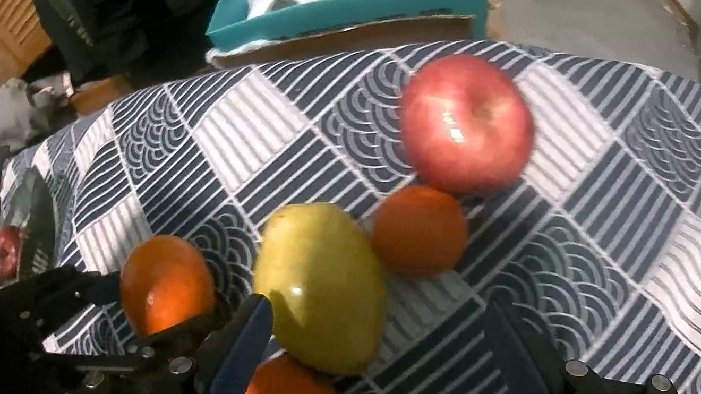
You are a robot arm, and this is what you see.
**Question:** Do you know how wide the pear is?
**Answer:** approx. 6.0cm

